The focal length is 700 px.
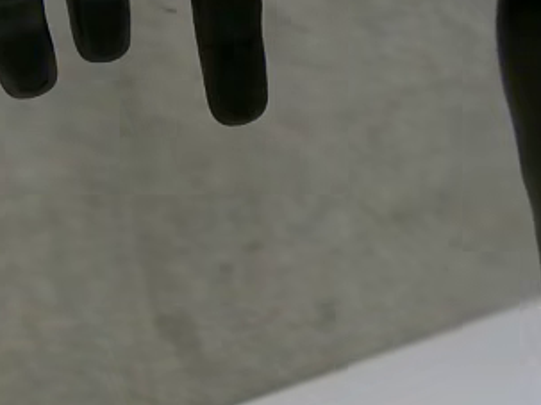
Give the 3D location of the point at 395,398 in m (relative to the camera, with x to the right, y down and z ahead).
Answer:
(0.129, 0.203, 0.712)

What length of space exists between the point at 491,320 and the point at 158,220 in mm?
456

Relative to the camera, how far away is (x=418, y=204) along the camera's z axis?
856 millimetres

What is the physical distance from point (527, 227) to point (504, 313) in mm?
118

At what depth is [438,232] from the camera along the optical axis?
872 mm

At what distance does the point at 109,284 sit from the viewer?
69.0 cm

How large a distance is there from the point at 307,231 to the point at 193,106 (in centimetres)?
18.8

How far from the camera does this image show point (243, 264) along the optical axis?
0.76m

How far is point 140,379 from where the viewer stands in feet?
2.31

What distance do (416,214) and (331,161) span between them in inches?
5.35

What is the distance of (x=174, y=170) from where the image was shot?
71.7cm

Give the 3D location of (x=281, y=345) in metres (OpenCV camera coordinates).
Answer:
(0.012, 0.161, 0.779)

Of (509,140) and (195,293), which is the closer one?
(195,293)

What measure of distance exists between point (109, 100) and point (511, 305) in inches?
22.91

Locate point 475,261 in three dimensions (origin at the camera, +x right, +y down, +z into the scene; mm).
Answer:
(260, 76, 900)

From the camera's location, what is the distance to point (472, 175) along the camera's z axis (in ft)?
2.92

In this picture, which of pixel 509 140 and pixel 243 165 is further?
pixel 509 140

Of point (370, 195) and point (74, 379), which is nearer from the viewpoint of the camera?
point (74, 379)

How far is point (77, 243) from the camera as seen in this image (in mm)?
674

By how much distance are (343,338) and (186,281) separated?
0.689 feet

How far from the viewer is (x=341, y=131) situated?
804mm
